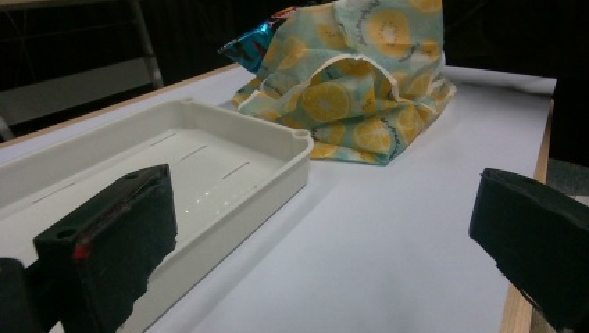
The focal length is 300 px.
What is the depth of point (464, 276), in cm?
18.6
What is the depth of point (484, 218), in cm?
8.3
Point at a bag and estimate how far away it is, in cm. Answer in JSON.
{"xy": [361, 104], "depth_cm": 29.6}
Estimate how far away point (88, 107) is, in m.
1.675
